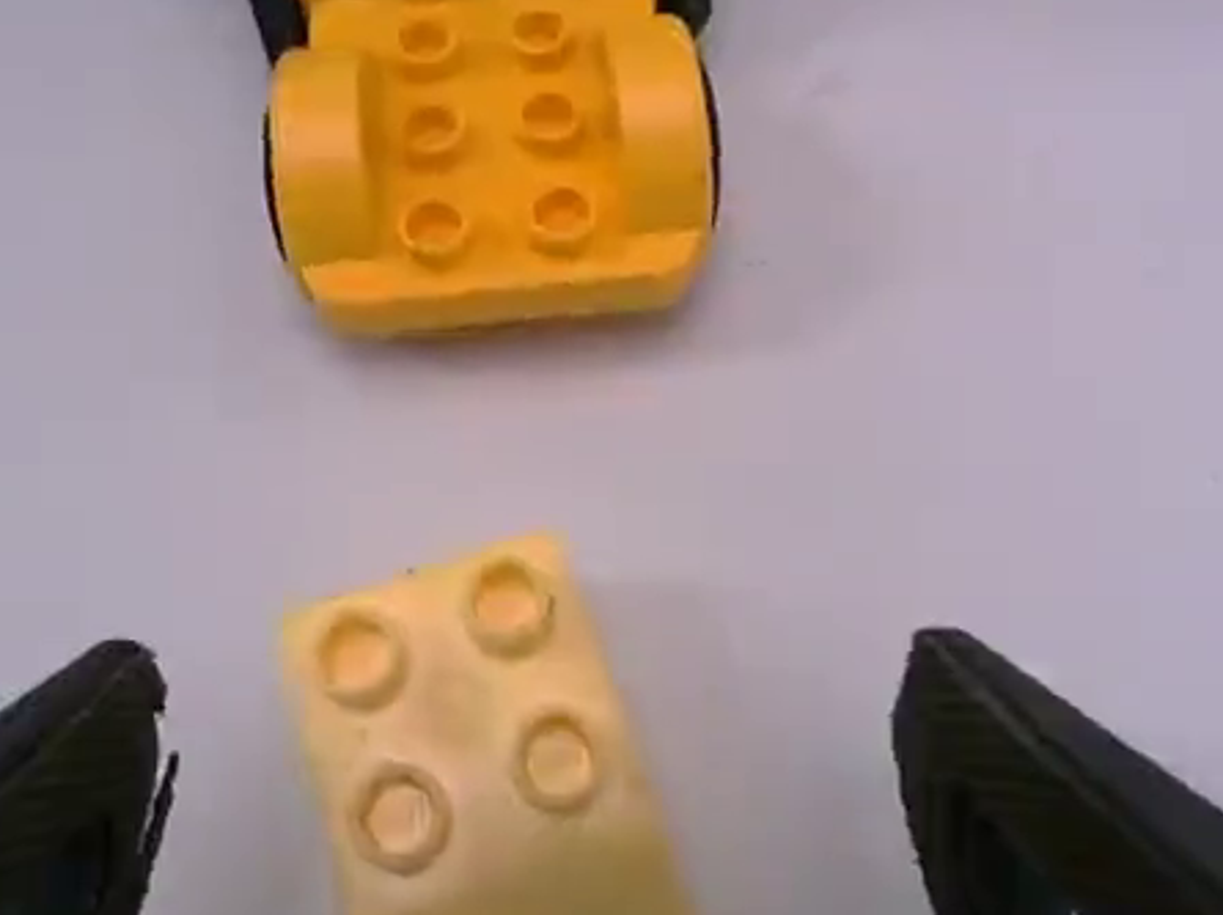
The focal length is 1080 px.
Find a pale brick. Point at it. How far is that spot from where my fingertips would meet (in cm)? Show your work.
Where the fingertips would meet: at (536, 696), depth ≈ 9.5 cm
Pale brick: at (485, 781), depth ≈ 10.5 cm
Forward = object depth - fingertip depth = 10.5 - 9.5 = 1.0 cm
Right of the fingertips ≈ -0.5 cm
Down from the fingertips ≈ 1.2 cm
Straight-line distance = √(forward² + right² + down²) = √(1.0² + (-0.5)² + 1.2²) = 1.6 cm
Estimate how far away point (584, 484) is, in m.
0.144
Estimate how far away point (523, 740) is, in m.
0.106
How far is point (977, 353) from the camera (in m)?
0.152
